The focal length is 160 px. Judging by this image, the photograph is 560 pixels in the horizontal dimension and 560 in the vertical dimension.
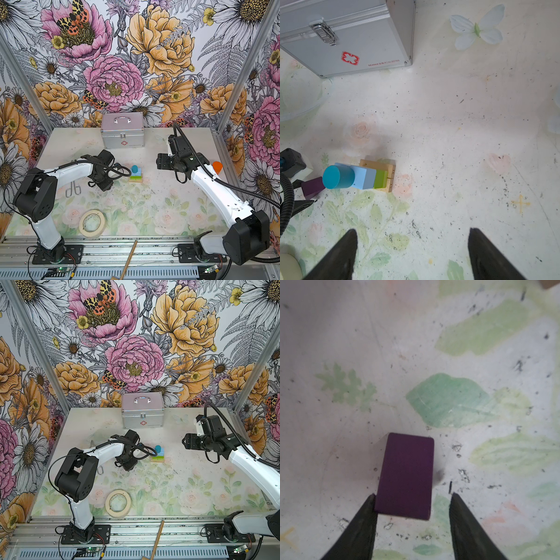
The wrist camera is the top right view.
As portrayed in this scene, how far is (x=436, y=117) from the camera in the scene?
0.31 metres

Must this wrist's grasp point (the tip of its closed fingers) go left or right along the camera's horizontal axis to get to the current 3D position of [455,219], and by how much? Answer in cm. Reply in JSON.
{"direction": "right", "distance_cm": 6.5}

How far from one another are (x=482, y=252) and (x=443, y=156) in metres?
0.22

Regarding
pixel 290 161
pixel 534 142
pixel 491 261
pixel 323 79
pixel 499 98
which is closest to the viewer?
pixel 491 261

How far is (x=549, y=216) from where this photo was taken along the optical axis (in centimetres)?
23.8

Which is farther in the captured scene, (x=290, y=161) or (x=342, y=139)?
(x=342, y=139)

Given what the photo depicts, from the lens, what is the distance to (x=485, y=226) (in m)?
0.25

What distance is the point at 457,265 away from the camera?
0.25 m

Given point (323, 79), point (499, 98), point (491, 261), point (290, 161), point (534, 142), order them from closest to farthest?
point (491, 261) → point (290, 161) → point (534, 142) → point (499, 98) → point (323, 79)

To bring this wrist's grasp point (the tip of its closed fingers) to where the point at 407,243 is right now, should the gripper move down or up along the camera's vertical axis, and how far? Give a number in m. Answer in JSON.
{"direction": "down", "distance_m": 0.121}

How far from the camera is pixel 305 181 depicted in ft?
1.17

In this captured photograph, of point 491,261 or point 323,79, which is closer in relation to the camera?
point 491,261

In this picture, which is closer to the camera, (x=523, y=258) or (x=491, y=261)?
(x=491, y=261)

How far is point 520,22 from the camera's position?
315 mm

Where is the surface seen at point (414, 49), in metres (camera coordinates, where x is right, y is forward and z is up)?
(-0.014, 0.360, 0.187)

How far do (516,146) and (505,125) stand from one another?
3.8 centimetres

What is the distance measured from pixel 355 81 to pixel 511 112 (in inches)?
13.52

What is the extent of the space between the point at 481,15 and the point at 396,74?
0.674ft

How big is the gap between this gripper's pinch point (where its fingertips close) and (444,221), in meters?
0.20

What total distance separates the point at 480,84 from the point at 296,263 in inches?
20.21

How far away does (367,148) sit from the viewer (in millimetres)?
336

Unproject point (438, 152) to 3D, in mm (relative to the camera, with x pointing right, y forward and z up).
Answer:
(33, 298, -23)

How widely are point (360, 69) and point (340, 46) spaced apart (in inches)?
2.63

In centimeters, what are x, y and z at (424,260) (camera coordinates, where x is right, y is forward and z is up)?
(0.8, 26.3, -19.5)

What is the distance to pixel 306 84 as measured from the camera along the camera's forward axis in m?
0.42

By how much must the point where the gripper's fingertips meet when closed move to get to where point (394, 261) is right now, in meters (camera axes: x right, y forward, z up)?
(-0.042, 0.182, -0.153)

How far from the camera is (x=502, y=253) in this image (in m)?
0.24
